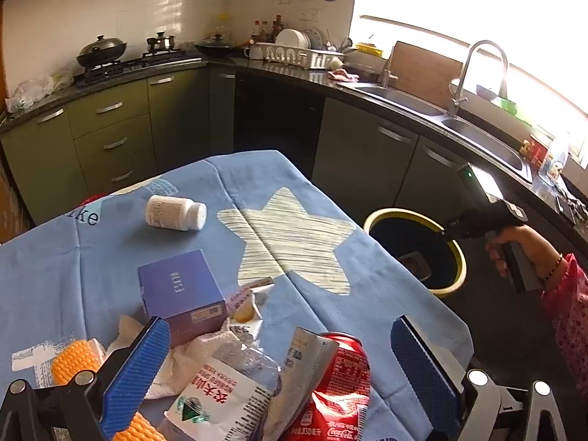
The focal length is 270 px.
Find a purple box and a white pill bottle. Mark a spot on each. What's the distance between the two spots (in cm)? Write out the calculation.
Purple box: at (179, 288), depth ≈ 25.2 cm
White pill bottle: at (182, 214), depth ≈ 36.0 cm
Difference across the image ≈ 9.2 cm
Depth difference = 36.0 − 25.2 = 10.8 cm
Straight-line distance = √(difference across the image² + depth difference²) = √(9.2² + 10.8²) = 14.2 cm
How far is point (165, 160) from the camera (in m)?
1.55
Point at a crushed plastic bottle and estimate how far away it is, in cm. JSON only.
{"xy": [209, 416], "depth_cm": 17.2}
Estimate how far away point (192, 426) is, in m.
0.17
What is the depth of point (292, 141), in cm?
117.4
